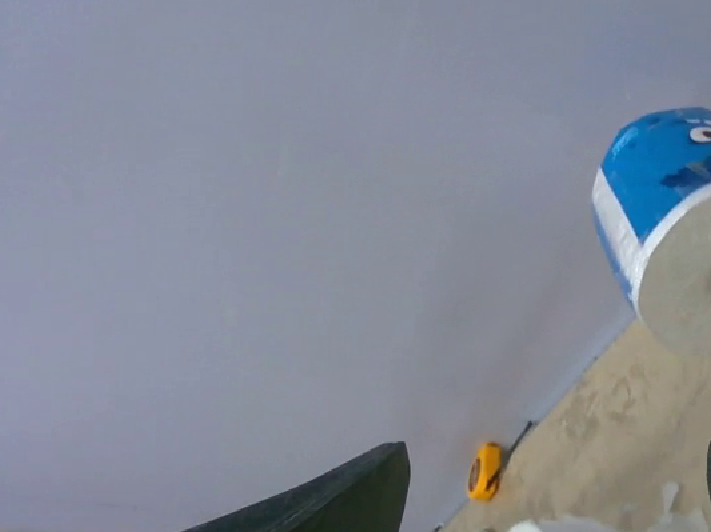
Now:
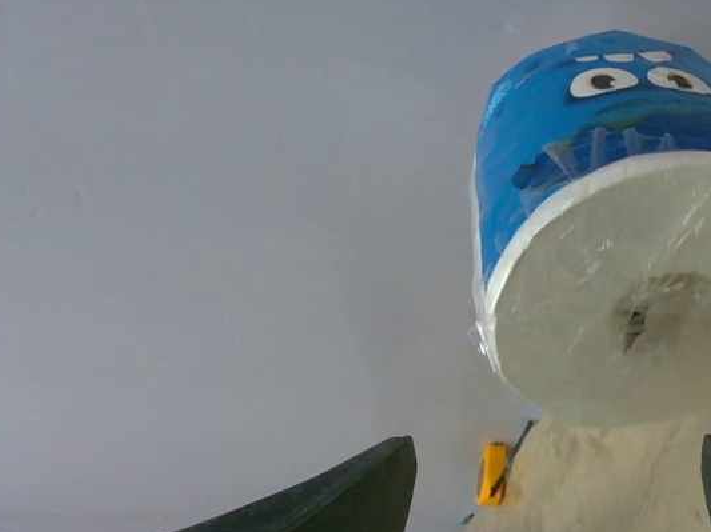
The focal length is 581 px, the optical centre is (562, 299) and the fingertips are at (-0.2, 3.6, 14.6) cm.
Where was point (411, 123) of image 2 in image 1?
[542, 149]
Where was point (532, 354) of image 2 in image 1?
[663, 289]
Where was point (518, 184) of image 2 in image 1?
[667, 184]
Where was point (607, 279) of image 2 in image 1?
out of view
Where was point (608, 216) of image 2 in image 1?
out of view
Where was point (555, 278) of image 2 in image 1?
[690, 240]
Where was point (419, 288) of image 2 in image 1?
[491, 283]
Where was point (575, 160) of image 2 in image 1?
[709, 173]
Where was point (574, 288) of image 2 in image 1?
[697, 248]
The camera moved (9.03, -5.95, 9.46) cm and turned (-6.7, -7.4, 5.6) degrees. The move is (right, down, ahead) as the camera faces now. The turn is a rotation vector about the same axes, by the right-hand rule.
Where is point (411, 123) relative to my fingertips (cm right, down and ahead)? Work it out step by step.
In image 1: (542, 149)
Lens distortion: small
Without the rotation = (542, 149) rotated by (6.7, 7.4, -5.6) degrees = (599, 73)
Parallax in x = 599 - 411 = 188 px
Pixels from centre = 599 - 562 = 37 px
Depth = (focal length * move right - pixels from centre * move ahead) / parallax = (581 * 9.03 - 37 * 9.46) / 188 = (5246.43 - 350.02) / 188 = 4896.41 / 188 = 26.0 cm
Right of the camera = (x - centre x) * depth / focal length = (411 - 562) * 26.0 / 581 = -6.8 cm
Down from the camera = (y - centre y) * depth / focal length = (123 - 299) * 26.0 / 581 = -7.9 cm
From the fingertips = (right, down, depth) - fingertips = (-6.8, -7.9, 26.0) - (-0.2, 3.6, 14.6) = (-6.6, -11.5, 11.4) cm
Is that point where the fingertips would close? no
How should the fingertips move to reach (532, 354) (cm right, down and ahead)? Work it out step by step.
In image 1: (663, 289)
Lens distortion: small
Without the rotation = (663, 289) rotated by (6.7, 7.4, -5.6) degrees = (739, 205)
Parallax in x = 739 - 532 = 207 px
Pixels from centre = 739 - 562 = 177 px
Depth = (focal length * move right - pixels from centre * move ahead) / parallax = (581 * 9.03 - 177 * 9.46) / 207 = (5246.43 - 1674.42) / 207 = 3572.01 / 207 = 17.3 cm
Right of the camera = (x - centre x) * depth / focal length = (532 - 562) * 17.3 / 581 = -0.9 cm
Down from the camera = (y - centre y) * depth / focal length = (354 - 299) * 17.3 / 581 = 1.6 cm
From the fingertips = (right, down, depth) - fingertips = (-0.9, 1.6, 17.3) - (-0.2, 3.6, 14.6) = (-0.7, -2.0, 2.7) cm
Is that point where the fingertips would close? no
